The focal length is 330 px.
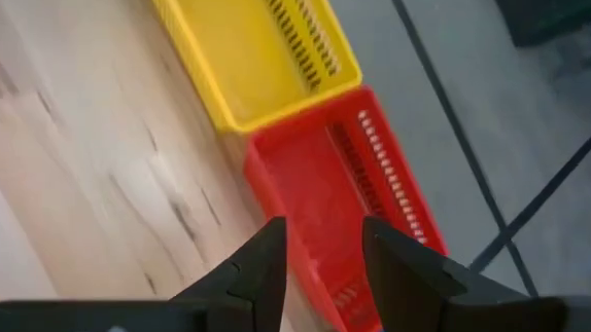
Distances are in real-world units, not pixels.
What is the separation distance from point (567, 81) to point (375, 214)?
9.829ft

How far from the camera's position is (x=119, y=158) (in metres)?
0.216

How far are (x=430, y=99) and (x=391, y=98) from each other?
0.911ft

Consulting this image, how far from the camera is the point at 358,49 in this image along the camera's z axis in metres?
1.532

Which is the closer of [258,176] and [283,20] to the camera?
[258,176]

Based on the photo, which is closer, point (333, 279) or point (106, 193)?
point (106, 193)

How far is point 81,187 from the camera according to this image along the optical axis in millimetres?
203

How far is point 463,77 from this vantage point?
1.880 metres

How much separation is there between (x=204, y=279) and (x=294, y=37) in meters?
0.250

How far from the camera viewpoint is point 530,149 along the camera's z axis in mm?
2088

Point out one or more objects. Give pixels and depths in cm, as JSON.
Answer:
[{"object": "red bin", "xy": [348, 204], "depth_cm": 29.3}, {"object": "yellow bin", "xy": [241, 56], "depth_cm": 26.9}]

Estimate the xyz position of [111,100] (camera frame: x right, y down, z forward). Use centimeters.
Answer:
(-12.2, -4.4, 22.0)

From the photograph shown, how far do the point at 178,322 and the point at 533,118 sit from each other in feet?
8.744

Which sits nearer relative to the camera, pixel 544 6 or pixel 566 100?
pixel 544 6

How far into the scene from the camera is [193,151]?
23.9 centimetres

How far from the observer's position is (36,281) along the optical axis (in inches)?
7.24

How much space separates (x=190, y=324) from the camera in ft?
0.116

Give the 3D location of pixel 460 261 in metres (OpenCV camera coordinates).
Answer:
(0.797, 0.463, 1.606)
